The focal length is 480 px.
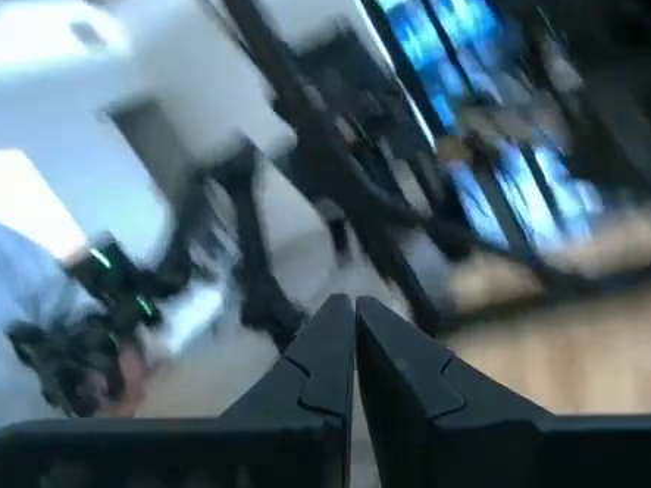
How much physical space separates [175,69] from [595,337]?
12.731ft

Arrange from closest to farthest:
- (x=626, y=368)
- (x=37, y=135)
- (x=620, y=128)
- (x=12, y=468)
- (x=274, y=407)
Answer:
(x=12, y=468) < (x=274, y=407) < (x=620, y=128) < (x=626, y=368) < (x=37, y=135)

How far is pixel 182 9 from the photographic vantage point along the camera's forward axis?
3.676m

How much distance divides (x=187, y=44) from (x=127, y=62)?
1.993 ft

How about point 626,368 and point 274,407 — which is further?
point 626,368

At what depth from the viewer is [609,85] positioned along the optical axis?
0.228 metres

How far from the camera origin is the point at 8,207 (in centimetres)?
312.2

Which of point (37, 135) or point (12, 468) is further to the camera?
point (37, 135)

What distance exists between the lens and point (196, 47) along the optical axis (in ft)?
12.194

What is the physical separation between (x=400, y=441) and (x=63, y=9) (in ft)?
14.998

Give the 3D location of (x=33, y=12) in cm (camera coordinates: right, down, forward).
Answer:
(-221.5, -175.4, 352.2)

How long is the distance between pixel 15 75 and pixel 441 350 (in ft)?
13.512

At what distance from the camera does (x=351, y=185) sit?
611mm

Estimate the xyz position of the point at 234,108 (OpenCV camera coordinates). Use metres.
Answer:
(-0.737, -1.101, 3.843)

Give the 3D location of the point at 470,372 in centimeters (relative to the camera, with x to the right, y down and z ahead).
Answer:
(2.1, 1.9, 7.0)

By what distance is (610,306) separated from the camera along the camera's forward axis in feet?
2.129

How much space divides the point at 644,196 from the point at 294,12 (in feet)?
9.723

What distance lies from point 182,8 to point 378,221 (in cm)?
373.0

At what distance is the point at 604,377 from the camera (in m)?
0.538

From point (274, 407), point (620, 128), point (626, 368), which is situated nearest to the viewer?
point (274, 407)

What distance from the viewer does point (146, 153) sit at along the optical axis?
3.949 meters

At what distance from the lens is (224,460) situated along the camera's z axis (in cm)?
3.5

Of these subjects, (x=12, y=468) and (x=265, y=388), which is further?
(x=265, y=388)
